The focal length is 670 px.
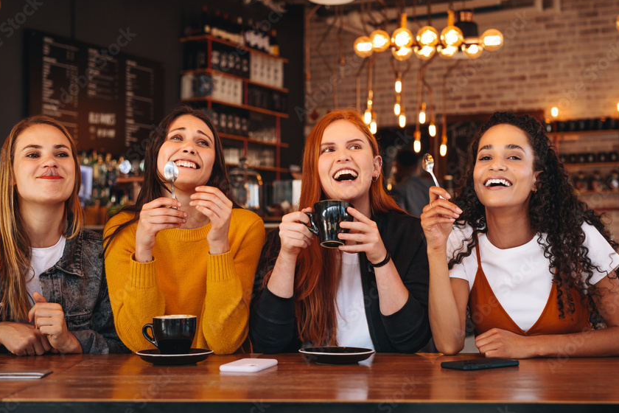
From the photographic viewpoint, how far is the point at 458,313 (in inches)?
72.5

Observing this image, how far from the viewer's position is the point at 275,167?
7622 millimetres

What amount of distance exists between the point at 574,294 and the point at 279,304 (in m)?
0.82

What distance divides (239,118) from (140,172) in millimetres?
1837

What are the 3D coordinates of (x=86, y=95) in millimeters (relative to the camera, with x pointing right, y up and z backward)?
(-1806, 898, -5384)

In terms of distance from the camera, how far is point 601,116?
292 inches

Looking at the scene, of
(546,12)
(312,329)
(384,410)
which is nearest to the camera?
(384,410)

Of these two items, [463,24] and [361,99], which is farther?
[361,99]

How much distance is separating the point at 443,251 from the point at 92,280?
3.25 feet

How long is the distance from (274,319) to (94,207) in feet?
10.6

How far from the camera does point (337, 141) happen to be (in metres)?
1.96

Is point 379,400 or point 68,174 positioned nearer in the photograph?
point 379,400

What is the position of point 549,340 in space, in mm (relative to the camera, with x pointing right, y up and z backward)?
(574, -320, -1639)

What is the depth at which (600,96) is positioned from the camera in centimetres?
743

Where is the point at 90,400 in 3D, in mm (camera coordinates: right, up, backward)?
(-362, -320, -1107)

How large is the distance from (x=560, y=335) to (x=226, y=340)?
0.85 metres

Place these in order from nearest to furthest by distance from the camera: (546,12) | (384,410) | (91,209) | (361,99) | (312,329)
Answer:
(384,410) → (312,329) → (91,209) → (546,12) → (361,99)

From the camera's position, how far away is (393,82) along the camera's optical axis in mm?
8570

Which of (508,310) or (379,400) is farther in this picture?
(508,310)

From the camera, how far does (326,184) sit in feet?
6.32

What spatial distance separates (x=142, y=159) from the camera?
5877 millimetres

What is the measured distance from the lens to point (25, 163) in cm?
191

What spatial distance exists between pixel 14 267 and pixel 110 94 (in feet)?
13.3
